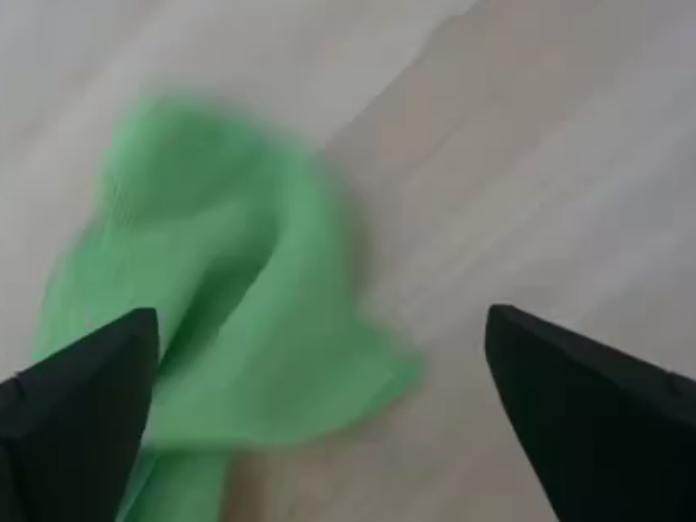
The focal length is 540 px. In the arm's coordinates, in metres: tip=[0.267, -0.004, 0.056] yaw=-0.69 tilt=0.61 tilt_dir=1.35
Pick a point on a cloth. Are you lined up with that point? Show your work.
Cloth: pixel (214, 244)
Spot straight below the gripper: (363, 335)
Offset right in the picture ≈ -0.043 m
Offset up in the picture ≈ 0.028 m
Picture right, in the arm's axes = (cos(yaw), sin(yaw)) = (cos(-0.69), sin(-0.69)) = (0.771, -0.637)
Picture up, in the arm's axes = (-sin(yaw), cos(yaw)) = (0.637, 0.771)
Move = offset right × picture right + offset up × picture up = -0.043 × (0.771, -0.637) + 0.028 × (0.637, 0.771) = (-0.015, 0.049) m
Goal = tip + move = (0.267, -0.004) + (-0.015, 0.049) = (0.252, 0.045) m
Length of the move = √((-0.015)² + 0.049²) = 0.051 m
Lined up (within 0.02 m)? 0.051 ≥ 0.02, so no
